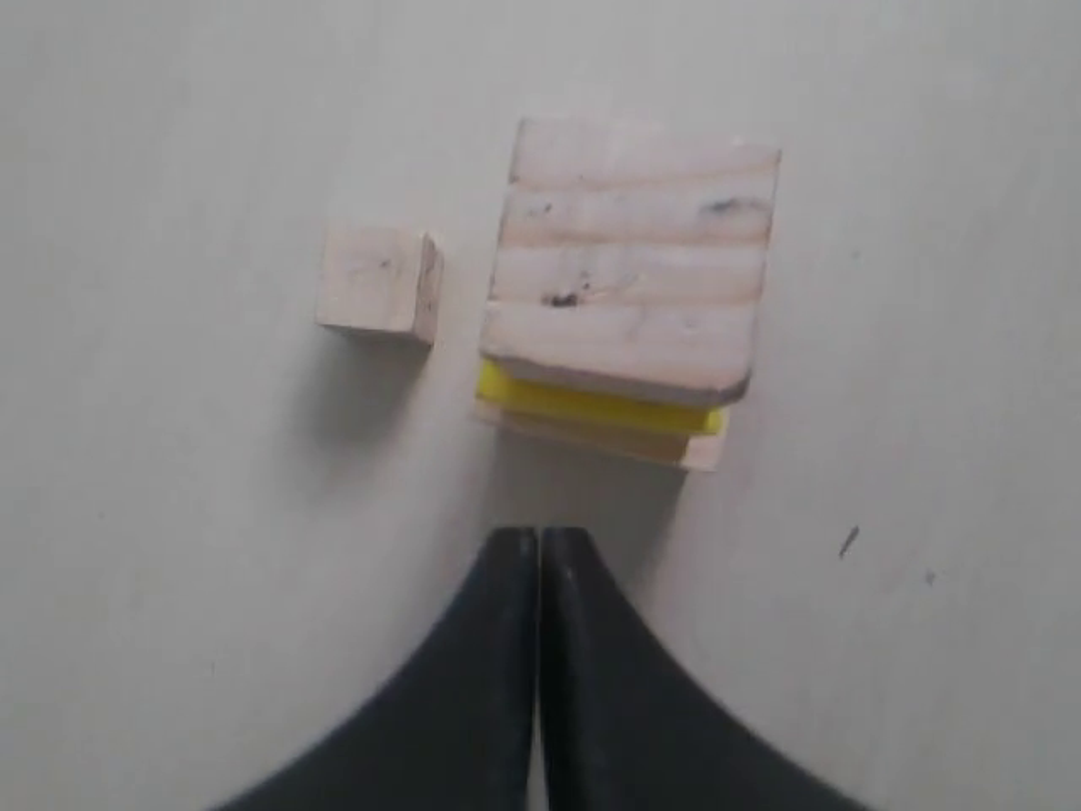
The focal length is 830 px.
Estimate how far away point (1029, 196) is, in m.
0.335
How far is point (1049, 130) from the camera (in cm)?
33.7
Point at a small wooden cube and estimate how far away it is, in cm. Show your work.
Position in the image: (380, 271)
Opposite edges: (323, 274), (439, 290)
Size in the image = sqrt((439 - 323)^2 + (290 - 274)^2) = 117 px
Physical size ≈ 4.6 cm
Depth = focal length * physical size / size in the image = 830 * 4.6 / 117 = 32.6 cm
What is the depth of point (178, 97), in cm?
36.7
